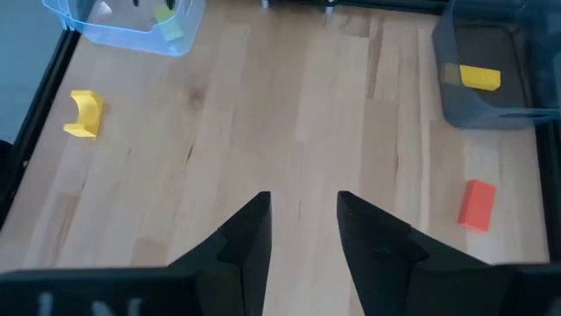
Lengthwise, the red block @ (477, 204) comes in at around 64 mm.
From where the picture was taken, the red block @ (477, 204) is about 357 mm away.
